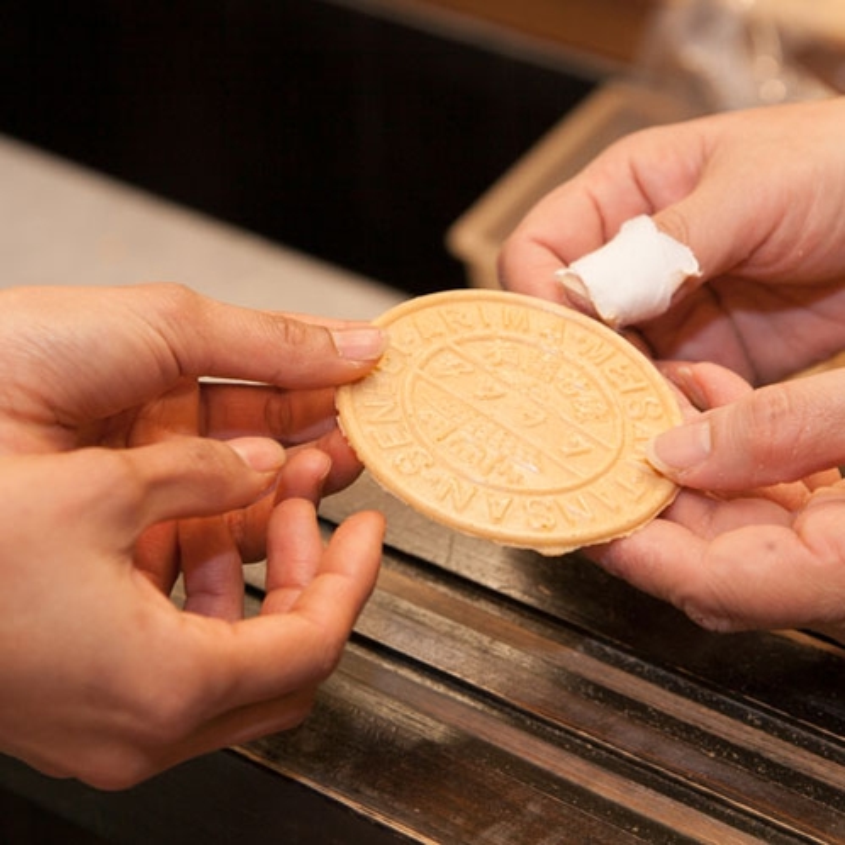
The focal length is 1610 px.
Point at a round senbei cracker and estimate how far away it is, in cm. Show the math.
Location: (511, 419)
Edge pixels: (345, 386), (674, 487)
Size in the image = √((674 - 345)² + (487 - 386)²) = 344 px
Real size ≈ 9.2 cm
Distance = focal length × real size / size in the image = 1610 × 9.2 / 344 = 43.1 cm
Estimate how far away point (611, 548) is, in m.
0.416
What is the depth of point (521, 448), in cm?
42.6
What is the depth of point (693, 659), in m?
0.423
